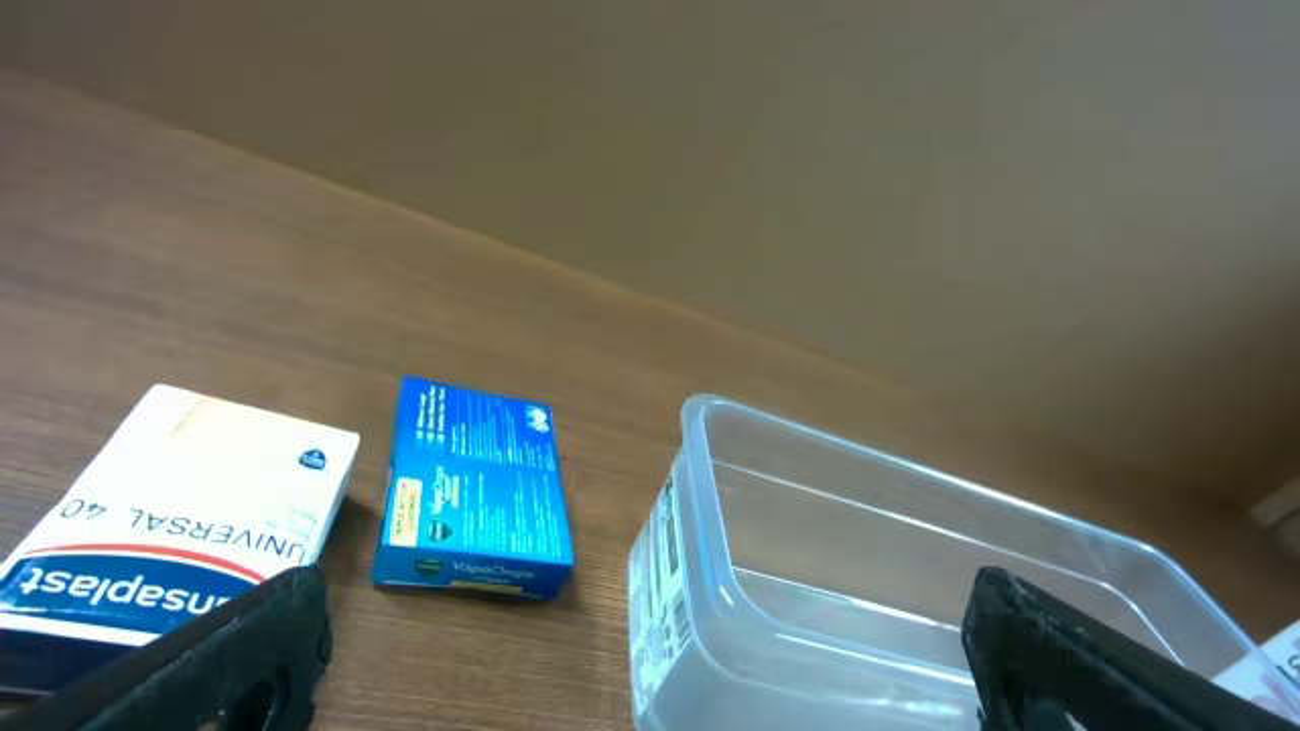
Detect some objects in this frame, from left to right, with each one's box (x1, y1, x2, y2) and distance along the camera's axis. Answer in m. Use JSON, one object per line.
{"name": "blue box", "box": [372, 376, 575, 599], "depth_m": 0.290}
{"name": "clear plastic container", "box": [630, 396, 1286, 731], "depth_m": 0.370}

